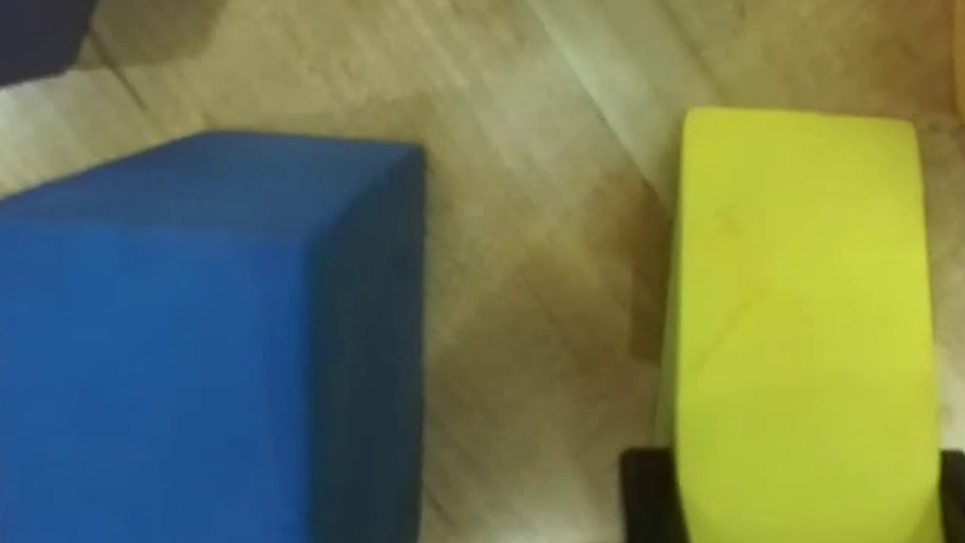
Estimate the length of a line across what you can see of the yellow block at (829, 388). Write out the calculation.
Physical span ≈ 3.8 cm
Edge pixels: (670, 395), (937, 384)
Span in pixels = sqrt((937 - 670)^2 + (395 - 384)^2) = 267 px
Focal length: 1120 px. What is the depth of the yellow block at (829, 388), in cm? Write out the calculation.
Depth = focal length * physical span / span in pixels = 1120 * 3.8 / 267 = 15.9 cm
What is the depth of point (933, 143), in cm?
18.4
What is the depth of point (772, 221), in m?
0.169
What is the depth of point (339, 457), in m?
0.139
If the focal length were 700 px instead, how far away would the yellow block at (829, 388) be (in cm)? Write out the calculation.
Depth = focal length * physical span / span in pixels = 700 * 3.8 / 267 = 10.0 cm
